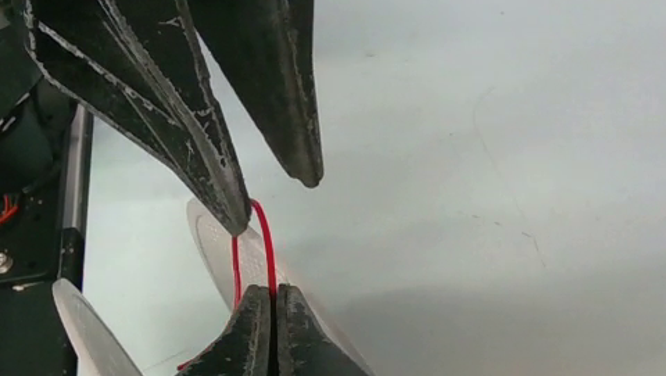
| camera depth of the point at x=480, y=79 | 50 centimetres. |
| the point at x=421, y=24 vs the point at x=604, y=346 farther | The point at x=421, y=24. |
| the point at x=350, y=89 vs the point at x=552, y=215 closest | The point at x=552, y=215. |
